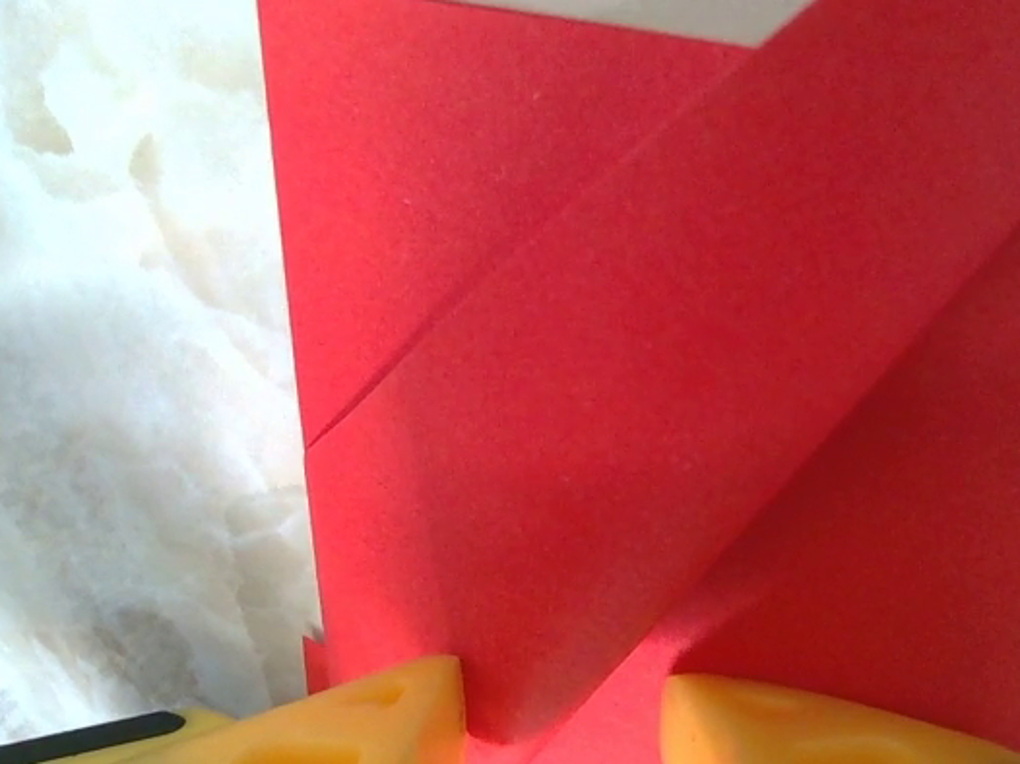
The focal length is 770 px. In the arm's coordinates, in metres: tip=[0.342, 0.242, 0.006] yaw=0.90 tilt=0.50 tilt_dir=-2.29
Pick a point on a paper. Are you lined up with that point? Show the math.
Paper: pixel (693, 357)
Spot straight below the gripper: (581, 691)
Error right in the picture: about 0.013 m
Error up in the picture: about 0.047 m
Picture right, in the arm's axes = (cos(yaw), sin(yaw)) = (cos(0.90), sin(0.90)) = (0.622, 0.783)
Picture up, in the arm's axes = (-sin(yaw), cos(yaw)) = (-0.783, 0.622)
Move = error right * picture right + error up * picture up = 0.013 * (0.622, 0.783) + 0.047 * (-0.783, 0.622) = (-0.029, 0.039) m
Goal = tip + move = (0.342, 0.242) + (-0.029, 0.039) = (0.313, 0.281) m
Distance to move = sqrt((-0.029)^2 + 0.039^2) = 0.049 m
Lined up (within 0.02 m)? 0.049 >= 0.02, so no
